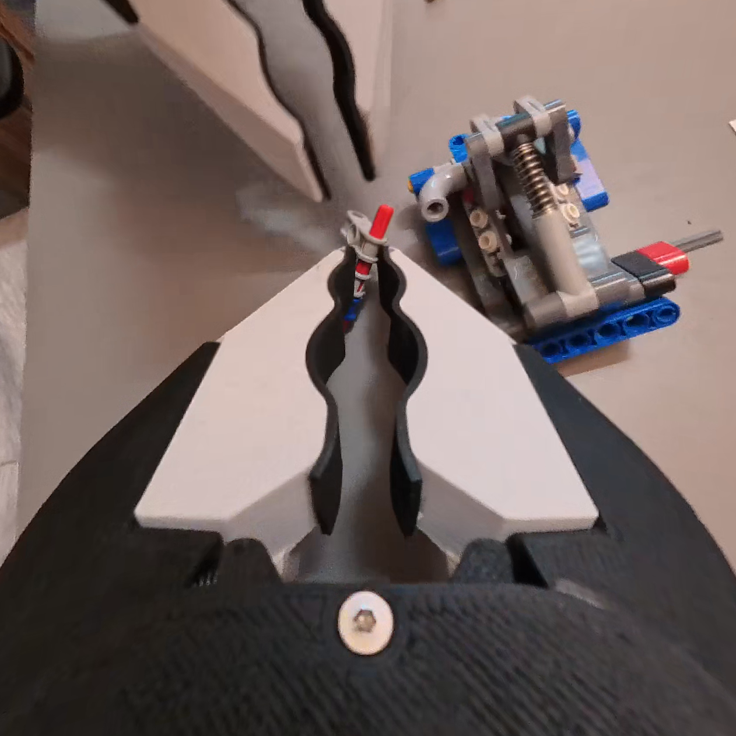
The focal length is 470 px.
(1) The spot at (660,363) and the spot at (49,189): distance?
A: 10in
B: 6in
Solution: A
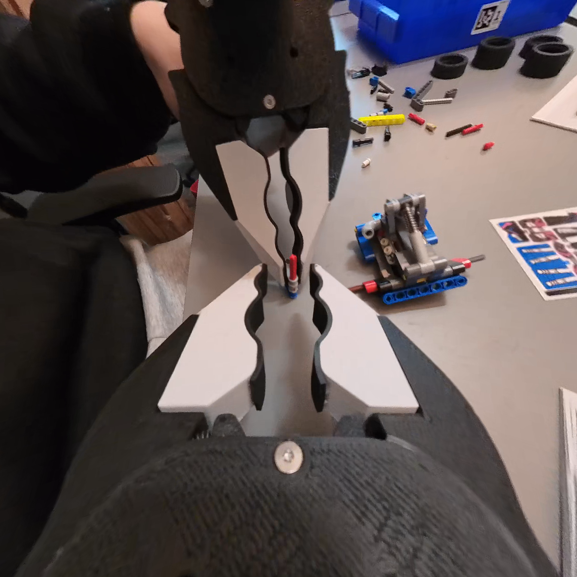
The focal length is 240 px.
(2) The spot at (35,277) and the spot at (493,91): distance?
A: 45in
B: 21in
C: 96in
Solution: B
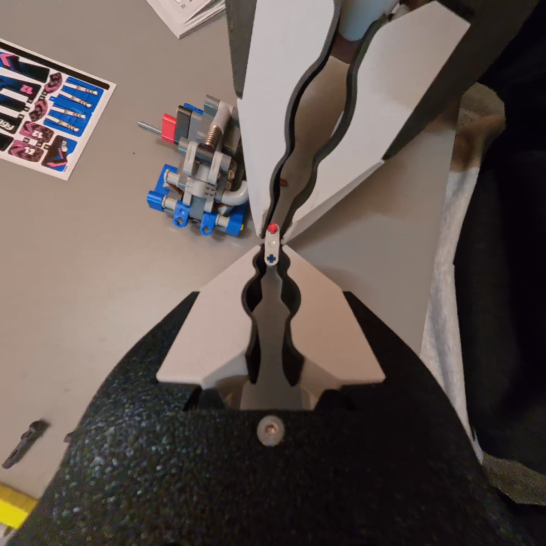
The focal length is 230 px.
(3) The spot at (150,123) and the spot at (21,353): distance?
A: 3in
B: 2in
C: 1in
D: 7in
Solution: D
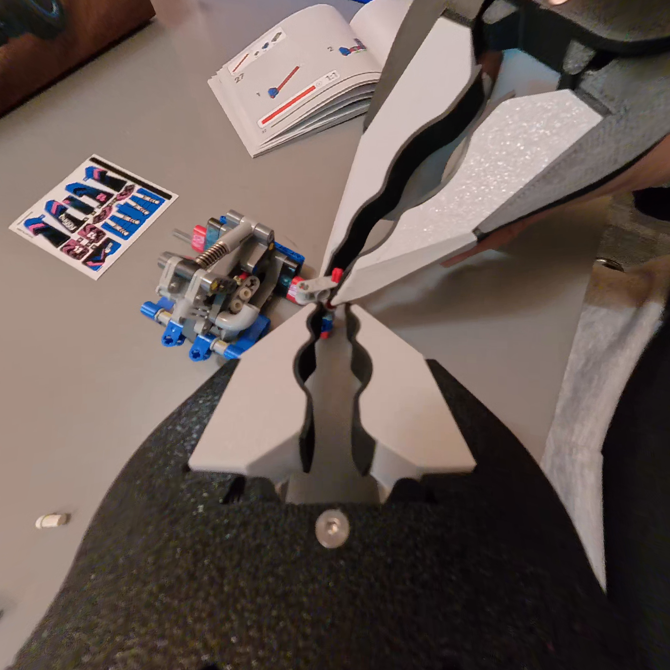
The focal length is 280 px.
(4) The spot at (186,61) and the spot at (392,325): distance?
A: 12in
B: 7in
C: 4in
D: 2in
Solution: A
